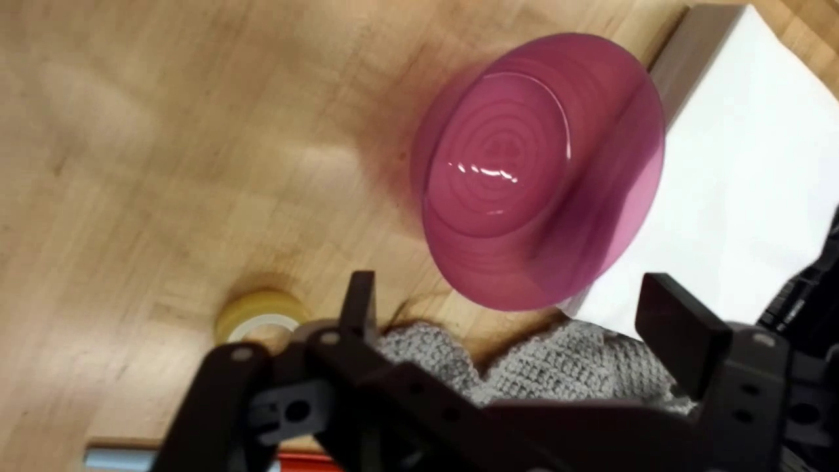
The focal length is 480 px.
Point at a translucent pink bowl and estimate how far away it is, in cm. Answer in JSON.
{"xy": [537, 153], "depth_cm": 25.3}
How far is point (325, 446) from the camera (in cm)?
11.0
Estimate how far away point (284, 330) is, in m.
0.23
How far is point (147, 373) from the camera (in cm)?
22.1
